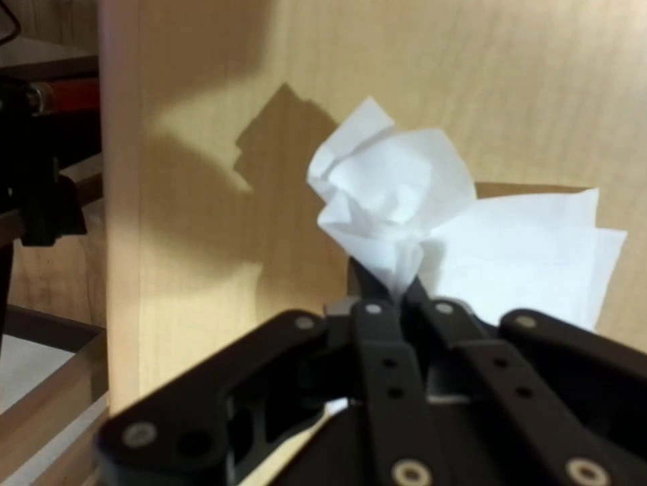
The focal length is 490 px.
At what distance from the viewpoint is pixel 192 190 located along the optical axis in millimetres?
225

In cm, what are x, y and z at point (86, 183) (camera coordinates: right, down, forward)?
(-18.0, -4.5, 36.6)

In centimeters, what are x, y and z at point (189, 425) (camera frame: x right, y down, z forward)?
(-2.4, 3.2, 8.7)

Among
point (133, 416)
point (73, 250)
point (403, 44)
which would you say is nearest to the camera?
point (133, 416)

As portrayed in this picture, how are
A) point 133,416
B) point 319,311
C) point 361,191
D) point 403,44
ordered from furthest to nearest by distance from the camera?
1. point 319,311
2. point 403,44
3. point 361,191
4. point 133,416

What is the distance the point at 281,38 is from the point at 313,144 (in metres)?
0.043

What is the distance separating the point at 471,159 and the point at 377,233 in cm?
6.6

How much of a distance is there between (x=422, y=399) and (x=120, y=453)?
52mm

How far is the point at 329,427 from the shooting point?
0.297ft

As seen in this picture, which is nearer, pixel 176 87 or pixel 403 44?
pixel 403 44

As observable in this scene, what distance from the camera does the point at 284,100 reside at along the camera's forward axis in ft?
0.659

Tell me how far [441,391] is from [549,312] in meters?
0.105

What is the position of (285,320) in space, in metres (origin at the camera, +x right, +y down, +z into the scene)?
(-0.009, 0.019, 0.121)

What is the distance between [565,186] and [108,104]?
0.637ft

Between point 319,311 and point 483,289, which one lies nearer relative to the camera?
point 483,289

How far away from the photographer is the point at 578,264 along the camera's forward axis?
20.2 centimetres

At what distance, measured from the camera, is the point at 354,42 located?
18.8cm

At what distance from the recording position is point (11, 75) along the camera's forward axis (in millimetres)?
322

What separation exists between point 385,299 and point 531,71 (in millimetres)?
103

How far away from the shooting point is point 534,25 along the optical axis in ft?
0.580

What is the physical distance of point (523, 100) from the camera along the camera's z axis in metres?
0.187

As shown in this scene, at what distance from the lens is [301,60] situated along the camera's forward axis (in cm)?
19.4

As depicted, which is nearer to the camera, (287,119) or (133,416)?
(133,416)
